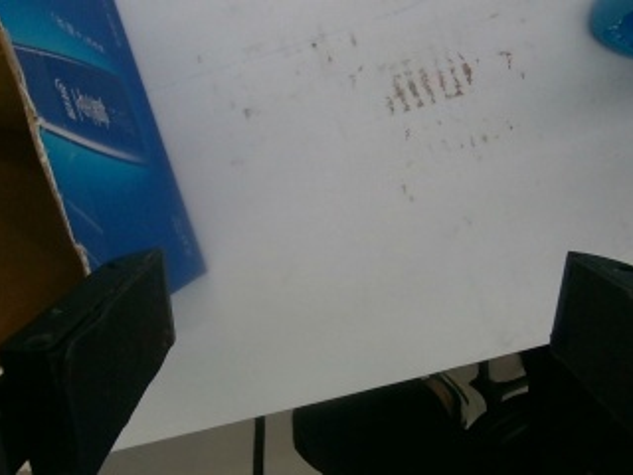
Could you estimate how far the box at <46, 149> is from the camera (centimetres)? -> 20
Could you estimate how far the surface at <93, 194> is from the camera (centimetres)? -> 23
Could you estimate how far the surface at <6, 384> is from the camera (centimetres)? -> 6
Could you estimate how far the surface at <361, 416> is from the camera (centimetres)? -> 48
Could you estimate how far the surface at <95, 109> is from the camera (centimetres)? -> 26
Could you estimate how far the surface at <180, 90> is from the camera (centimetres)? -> 35
